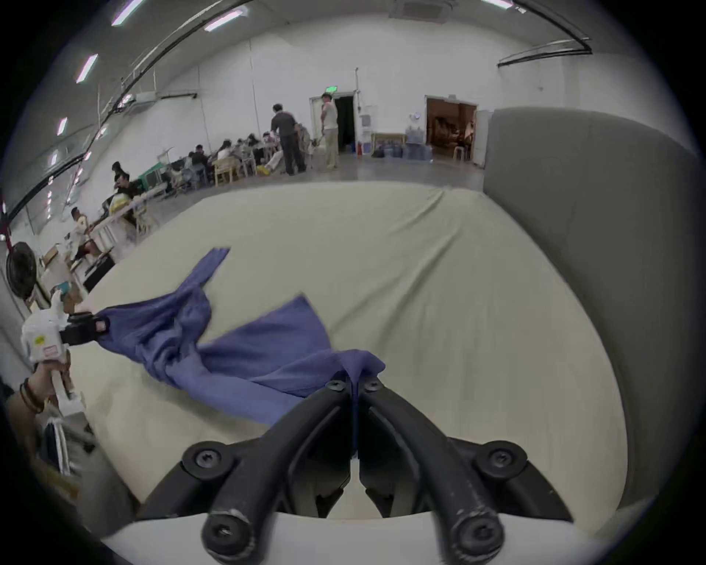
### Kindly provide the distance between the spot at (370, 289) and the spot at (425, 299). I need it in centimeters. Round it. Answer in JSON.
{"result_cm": 11}

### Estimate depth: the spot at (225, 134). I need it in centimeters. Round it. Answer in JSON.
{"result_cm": 551}

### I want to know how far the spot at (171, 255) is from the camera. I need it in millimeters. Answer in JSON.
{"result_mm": 631}

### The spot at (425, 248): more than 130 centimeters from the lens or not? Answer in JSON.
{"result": false}

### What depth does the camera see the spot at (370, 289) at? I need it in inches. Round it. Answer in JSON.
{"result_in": 17}

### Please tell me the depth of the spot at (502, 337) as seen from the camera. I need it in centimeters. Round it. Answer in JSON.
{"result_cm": 31}

